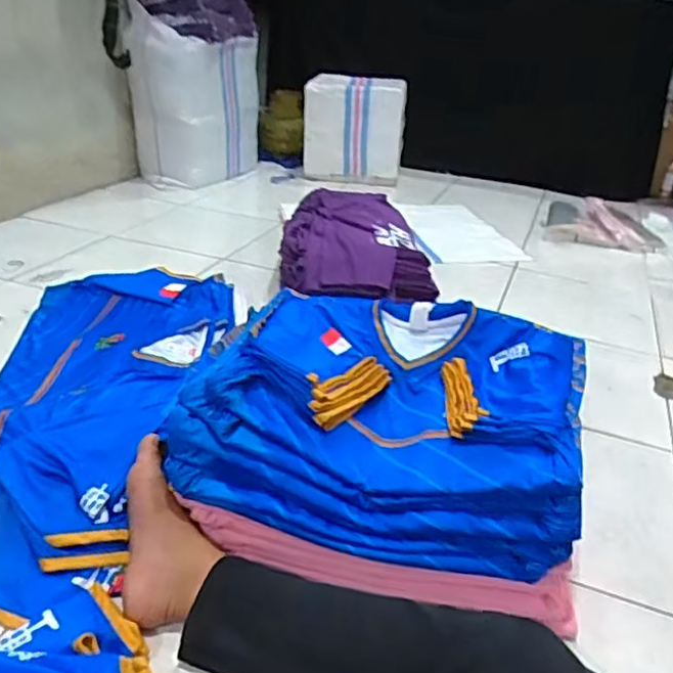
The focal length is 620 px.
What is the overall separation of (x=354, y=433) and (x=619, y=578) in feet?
1.447

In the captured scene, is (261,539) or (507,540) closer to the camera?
(507,540)

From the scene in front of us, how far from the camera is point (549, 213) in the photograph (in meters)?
2.421

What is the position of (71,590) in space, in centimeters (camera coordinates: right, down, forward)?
(-33.3, 32.0, 78.8)

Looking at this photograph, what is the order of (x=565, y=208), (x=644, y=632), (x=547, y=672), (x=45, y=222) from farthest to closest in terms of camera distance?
(x=565, y=208)
(x=45, y=222)
(x=644, y=632)
(x=547, y=672)

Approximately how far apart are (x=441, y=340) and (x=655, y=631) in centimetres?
47.8

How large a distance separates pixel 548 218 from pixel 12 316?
185.3 centimetres

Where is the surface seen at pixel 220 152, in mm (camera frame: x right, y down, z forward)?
(-520, -824, 2785)

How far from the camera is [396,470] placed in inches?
31.42

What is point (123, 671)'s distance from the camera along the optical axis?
25.93 inches

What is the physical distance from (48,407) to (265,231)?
56.43 inches

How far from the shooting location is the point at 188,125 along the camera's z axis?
2681 millimetres

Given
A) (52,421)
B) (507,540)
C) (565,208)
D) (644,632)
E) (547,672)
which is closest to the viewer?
(547,672)

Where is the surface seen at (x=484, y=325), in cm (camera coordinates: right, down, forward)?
(21.8, -1.6, 90.7)

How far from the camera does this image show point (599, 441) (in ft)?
3.875

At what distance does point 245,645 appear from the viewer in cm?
67.5

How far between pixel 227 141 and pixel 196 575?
2.363 meters

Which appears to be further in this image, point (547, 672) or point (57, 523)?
point (57, 523)

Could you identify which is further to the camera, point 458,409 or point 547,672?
point 458,409

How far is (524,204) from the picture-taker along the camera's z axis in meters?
2.628

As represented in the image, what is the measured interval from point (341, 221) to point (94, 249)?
0.744 metres

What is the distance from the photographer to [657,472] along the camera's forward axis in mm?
1115

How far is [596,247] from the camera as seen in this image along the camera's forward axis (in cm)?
216.1
